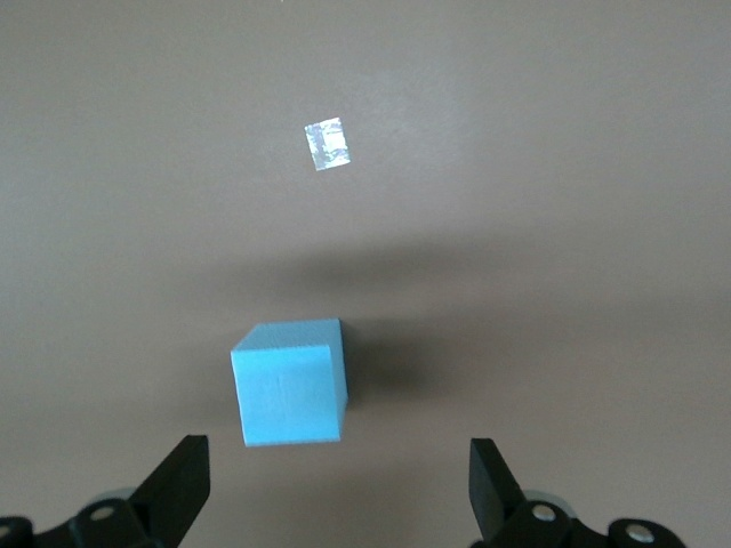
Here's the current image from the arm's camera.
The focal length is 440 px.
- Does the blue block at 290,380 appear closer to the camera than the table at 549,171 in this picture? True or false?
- True.
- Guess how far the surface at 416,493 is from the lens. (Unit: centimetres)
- Roughly 33.3 cm.
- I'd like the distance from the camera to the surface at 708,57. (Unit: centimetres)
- Roughly 27.2 cm.
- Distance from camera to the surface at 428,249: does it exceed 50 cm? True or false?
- False.
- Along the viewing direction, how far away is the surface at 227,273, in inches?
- Roughly 12.1 in.
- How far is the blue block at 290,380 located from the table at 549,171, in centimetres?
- Roughly 20.9 cm.
